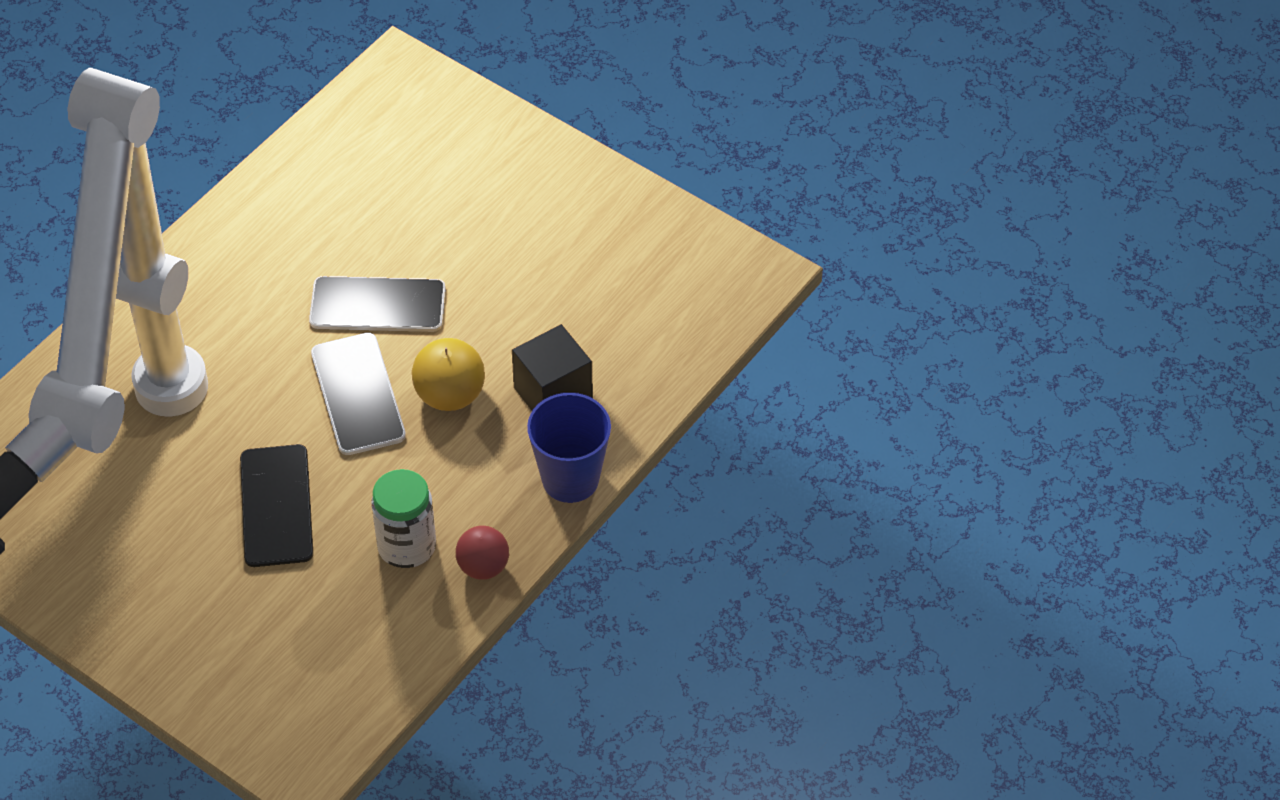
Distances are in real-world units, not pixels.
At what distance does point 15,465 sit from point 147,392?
17.50 inches

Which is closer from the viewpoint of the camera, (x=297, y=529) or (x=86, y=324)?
(x=86, y=324)

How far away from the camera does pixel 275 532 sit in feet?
9.125

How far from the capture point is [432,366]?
2.836 meters

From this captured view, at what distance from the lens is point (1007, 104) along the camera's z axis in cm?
443.6

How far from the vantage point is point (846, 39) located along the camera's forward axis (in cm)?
452.4

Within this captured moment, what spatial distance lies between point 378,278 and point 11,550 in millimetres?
520

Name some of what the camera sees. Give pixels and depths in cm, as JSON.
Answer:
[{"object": "cup", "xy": [569, 444], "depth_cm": 283.4}, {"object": "ball", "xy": [482, 552], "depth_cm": 271.6}]

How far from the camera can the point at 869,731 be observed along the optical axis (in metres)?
3.720

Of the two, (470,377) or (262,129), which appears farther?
(262,129)

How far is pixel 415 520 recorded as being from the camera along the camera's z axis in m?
2.698

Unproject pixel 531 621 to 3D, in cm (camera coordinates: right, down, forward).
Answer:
(-15.9, 32.4, 382.5)

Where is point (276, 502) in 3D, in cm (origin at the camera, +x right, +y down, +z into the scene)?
(-39.0, 11.0, 280.4)

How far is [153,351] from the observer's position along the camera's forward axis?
2.809m

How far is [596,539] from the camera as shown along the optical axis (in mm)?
3910

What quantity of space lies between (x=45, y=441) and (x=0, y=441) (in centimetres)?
45.7

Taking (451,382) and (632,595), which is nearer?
(451,382)

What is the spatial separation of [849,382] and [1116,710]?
2.242ft
